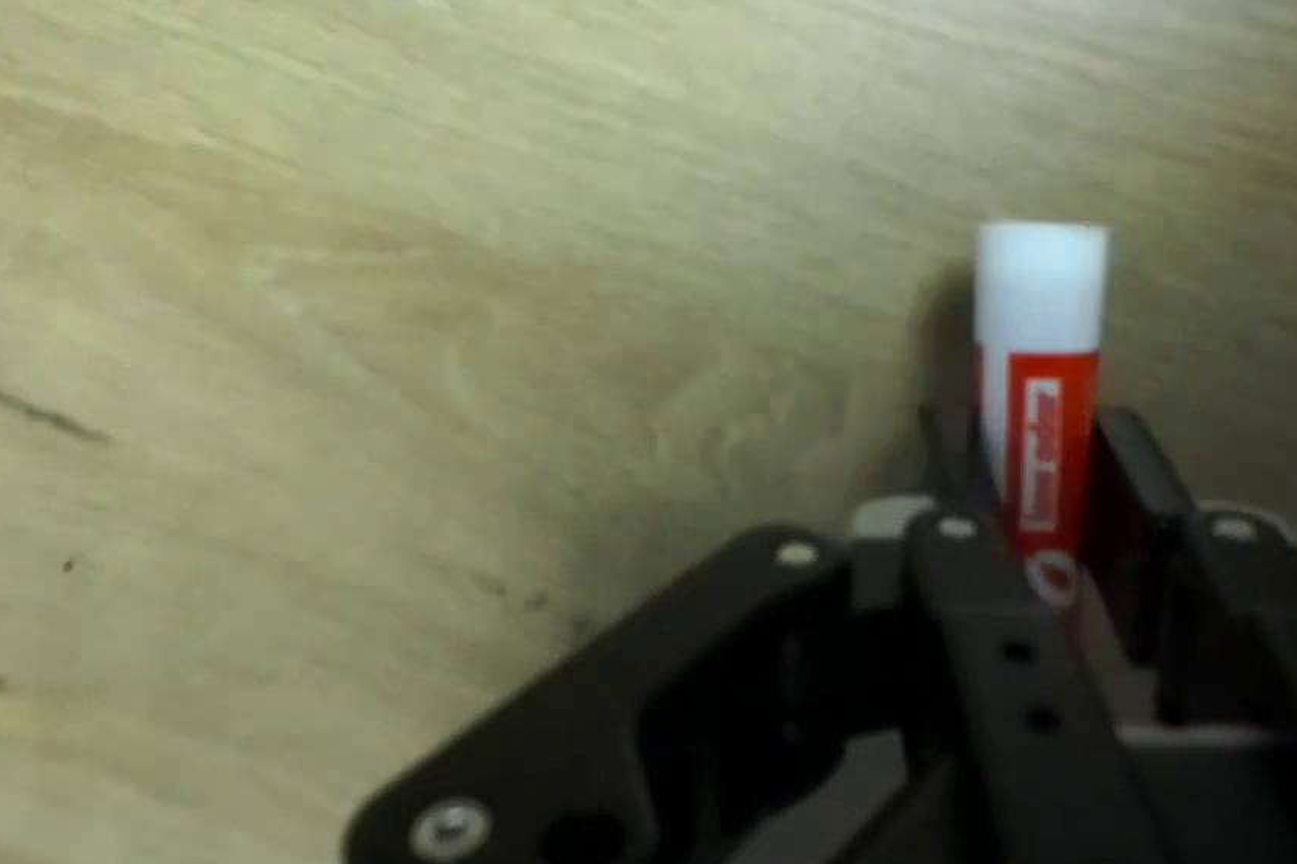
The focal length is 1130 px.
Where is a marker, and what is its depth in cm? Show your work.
Position in the image: (1044, 259)
Endpoints: (980, 424), (1091, 429)
Size in the image = √((1091 − 980)² + (429 − 424)²) = 111 px
Real size ≈ 1.6 cm
Distance from the camera = focal length × real size / size in the image = 1130 × 1.6 / 111 = 16.3 cm
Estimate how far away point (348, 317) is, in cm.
21.3
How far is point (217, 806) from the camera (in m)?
0.26
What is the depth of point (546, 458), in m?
0.22
